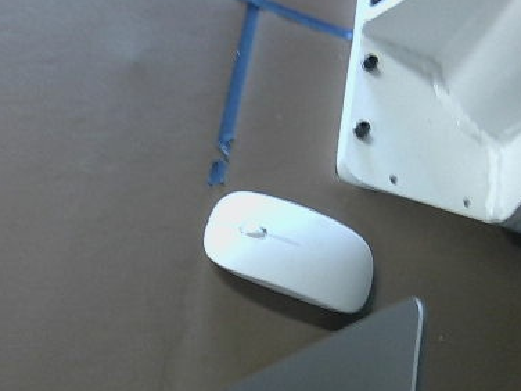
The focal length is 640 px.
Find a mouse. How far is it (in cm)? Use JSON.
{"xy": [272, 241], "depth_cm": 39.1}
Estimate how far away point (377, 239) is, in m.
0.44
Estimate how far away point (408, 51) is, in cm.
48.4
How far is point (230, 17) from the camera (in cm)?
46.0
